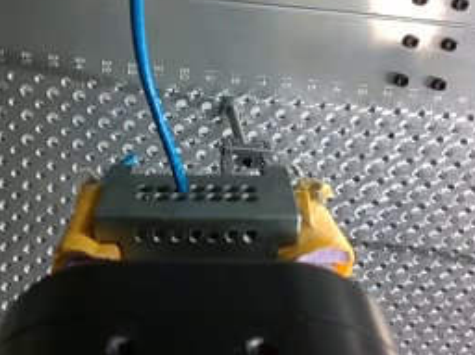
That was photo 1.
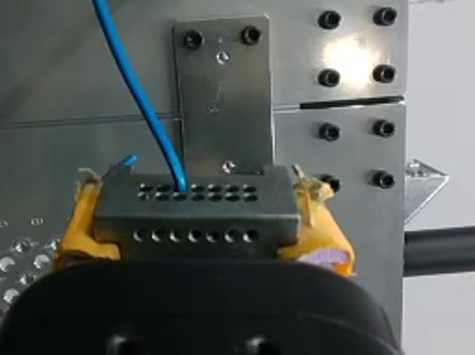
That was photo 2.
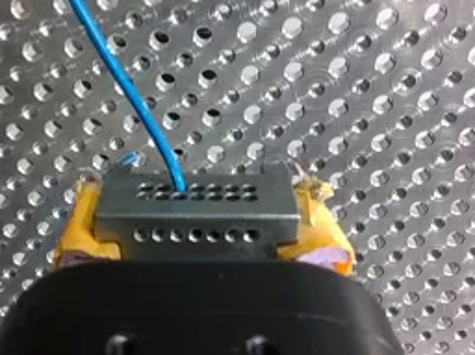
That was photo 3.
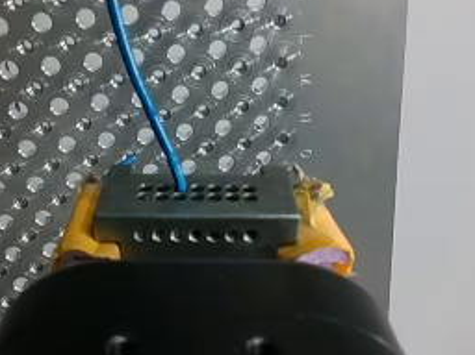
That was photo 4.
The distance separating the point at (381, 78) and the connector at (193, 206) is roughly 195mm.
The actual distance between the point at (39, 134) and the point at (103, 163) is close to 35mm.
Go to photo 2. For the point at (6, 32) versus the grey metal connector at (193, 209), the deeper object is the point at (6, 32).
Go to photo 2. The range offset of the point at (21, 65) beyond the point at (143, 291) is 206mm.
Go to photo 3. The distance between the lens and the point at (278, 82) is 262mm.
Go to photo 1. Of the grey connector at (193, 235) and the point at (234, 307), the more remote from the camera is the grey connector at (193, 235).
